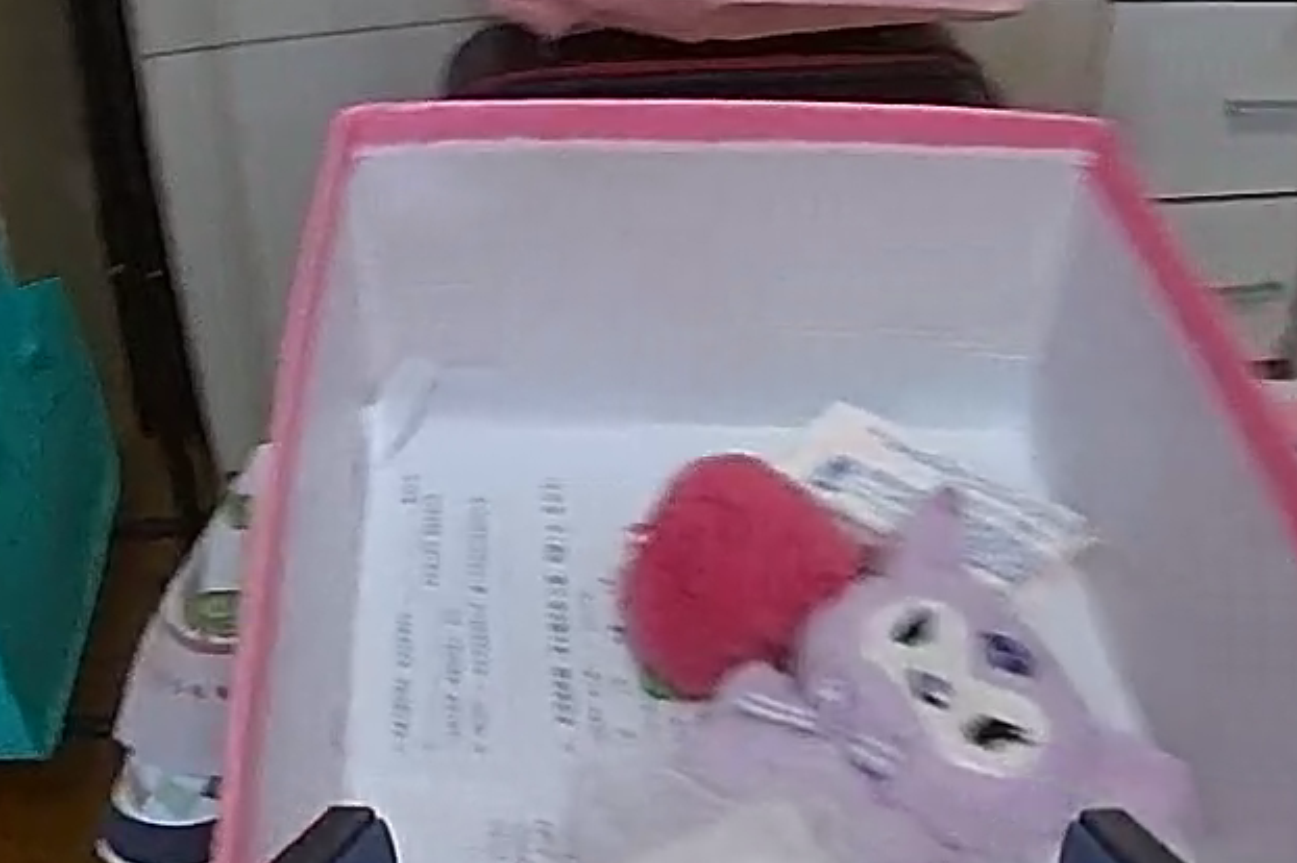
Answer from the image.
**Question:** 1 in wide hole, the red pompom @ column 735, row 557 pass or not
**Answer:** no

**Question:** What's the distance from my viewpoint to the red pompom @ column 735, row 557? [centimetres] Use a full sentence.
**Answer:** From where the picture was taken, the red pompom @ column 735, row 557 is about 37.6 cm away.

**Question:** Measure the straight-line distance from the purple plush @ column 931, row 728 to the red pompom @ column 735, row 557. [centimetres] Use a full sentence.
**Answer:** The segment joining the purple plush @ column 931, row 728 and the red pompom @ column 735, row 557 has a length of 6.9 cm.

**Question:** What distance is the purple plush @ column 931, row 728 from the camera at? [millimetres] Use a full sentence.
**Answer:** The z-distance from the camera to the purple plush @ column 931, row 728 is 336 mm.

